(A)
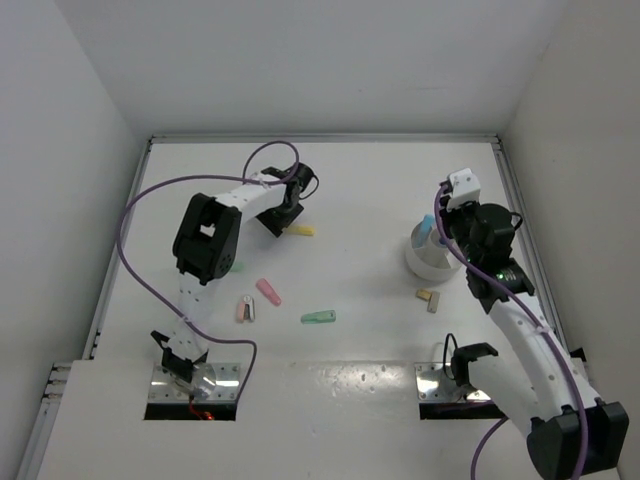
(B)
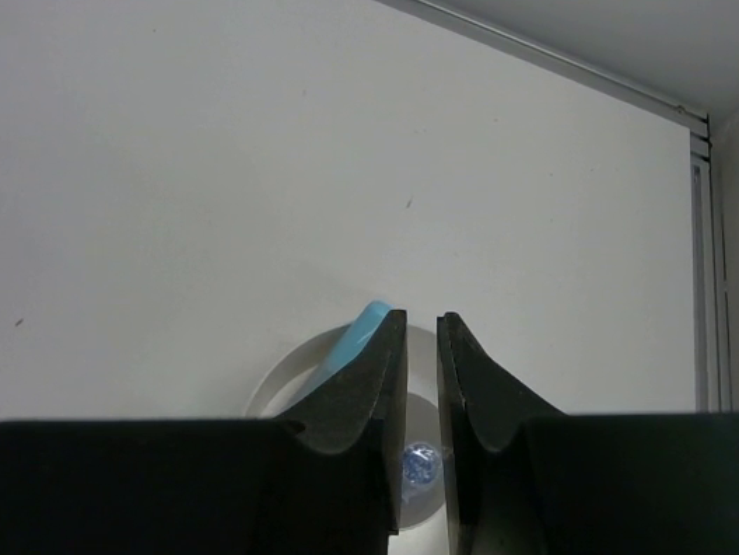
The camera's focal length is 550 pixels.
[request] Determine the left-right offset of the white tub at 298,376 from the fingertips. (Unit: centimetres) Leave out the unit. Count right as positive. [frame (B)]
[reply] -7
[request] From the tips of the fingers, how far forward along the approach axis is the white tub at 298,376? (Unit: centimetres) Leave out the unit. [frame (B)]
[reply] 6
